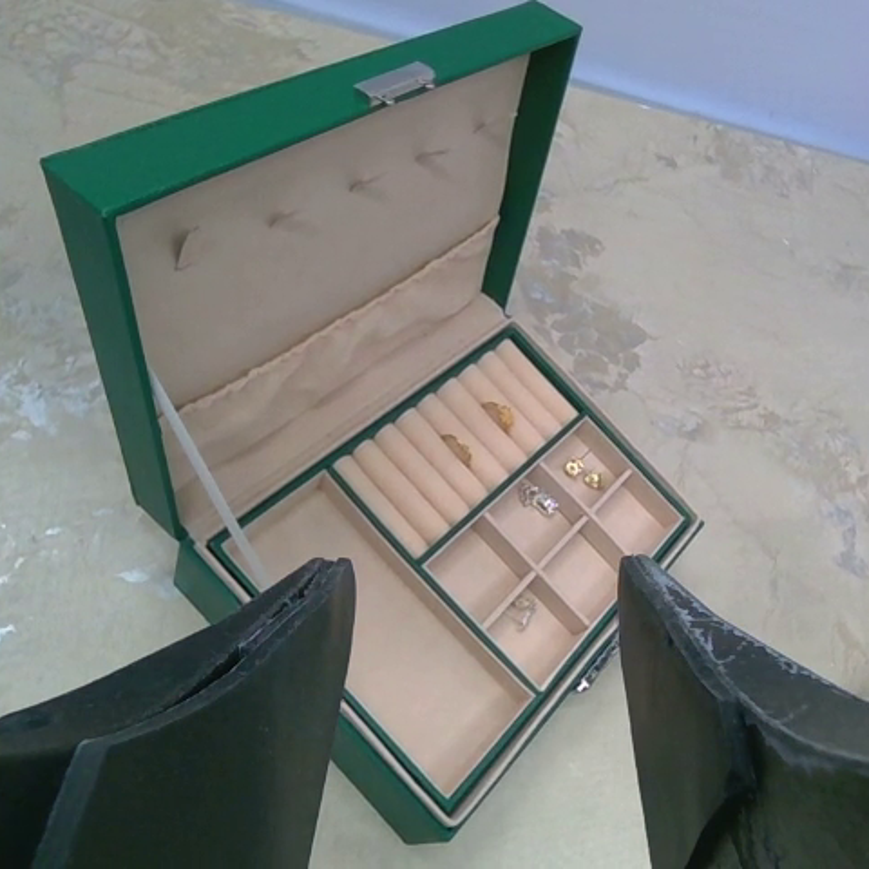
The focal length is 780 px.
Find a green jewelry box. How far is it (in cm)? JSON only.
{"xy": [355, 424], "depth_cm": 39.1}
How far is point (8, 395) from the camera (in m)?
0.38
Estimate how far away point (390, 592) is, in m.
0.37
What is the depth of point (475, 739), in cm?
35.6
